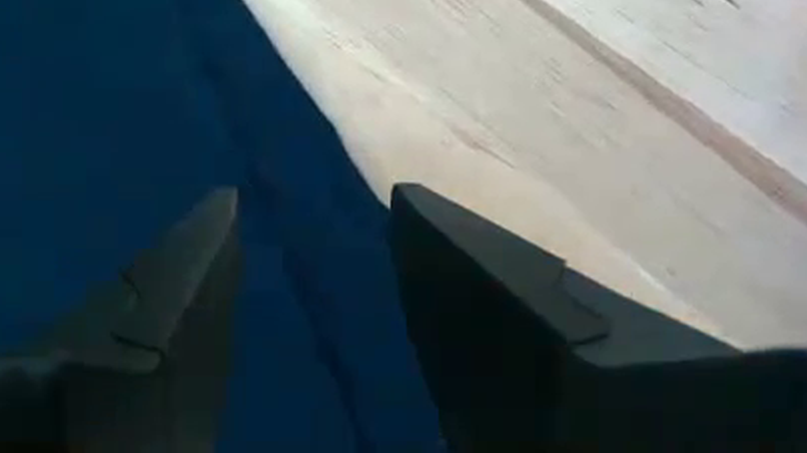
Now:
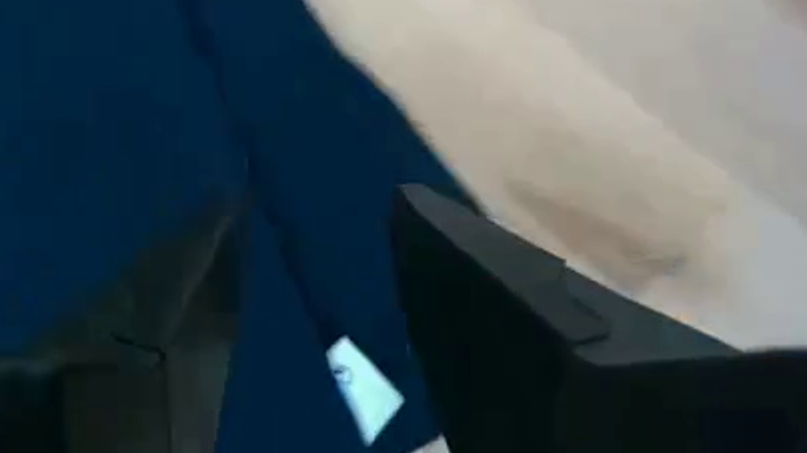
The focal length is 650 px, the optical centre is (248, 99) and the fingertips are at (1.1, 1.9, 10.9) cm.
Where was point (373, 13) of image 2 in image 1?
[407, 166]
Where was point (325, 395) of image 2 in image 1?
out of view
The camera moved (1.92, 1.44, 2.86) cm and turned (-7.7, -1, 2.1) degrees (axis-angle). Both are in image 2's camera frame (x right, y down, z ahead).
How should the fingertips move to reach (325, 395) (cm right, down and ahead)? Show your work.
Same point in image 1: out of view, so can't triangulate
Estimated depth ≈ 16.1 cm
Right of the camera = (x − centre x) × depth / focal length = (325 − 248) × 16.1 / 650 = 1.9 cm
Down from the camera = (y − centre y) × depth / focal length = (395 − 99) × 16.1 / 650 = 7.3 cm
Offset = (right, down, depth) − fingertips = (1.9, 7.3, 16.1) − (1.1, 1.9, 10.9) = (0.8, 5.4, 5.2) cm
Would the fingertips close on that exact spot? no
